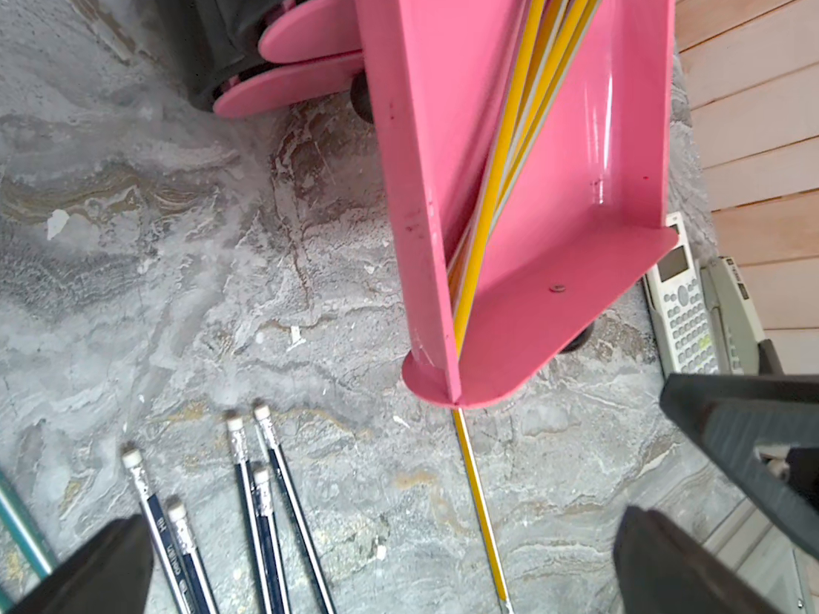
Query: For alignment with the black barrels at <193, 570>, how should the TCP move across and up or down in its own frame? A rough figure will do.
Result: 3 inches to the left; 5 inches down.
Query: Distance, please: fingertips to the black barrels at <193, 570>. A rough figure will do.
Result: 7 inches.
